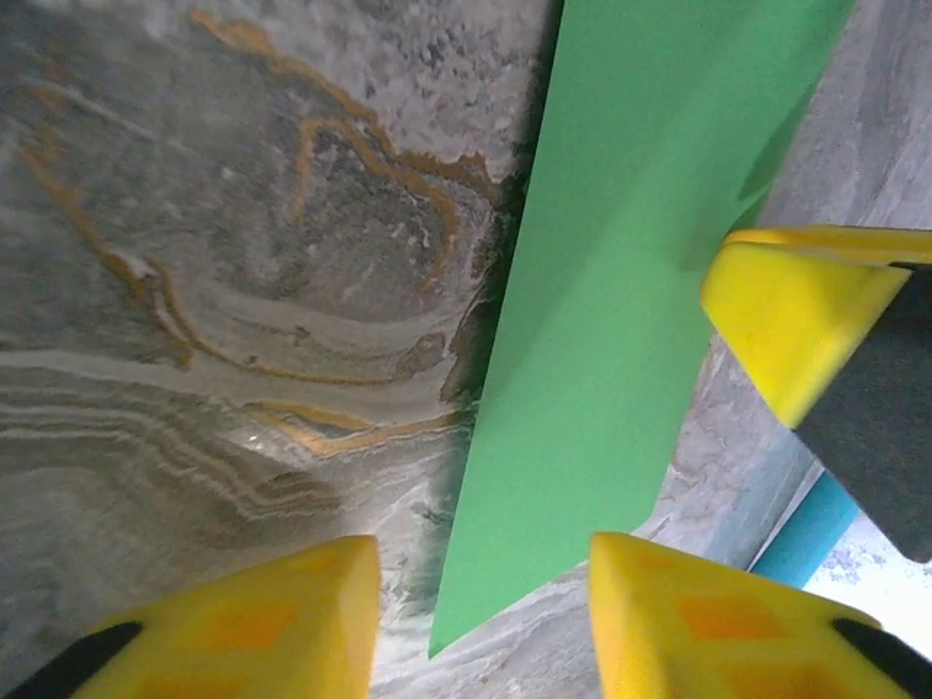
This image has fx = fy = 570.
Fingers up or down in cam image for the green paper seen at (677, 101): up
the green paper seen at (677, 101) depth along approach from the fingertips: 5 cm
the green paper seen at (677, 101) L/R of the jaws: right
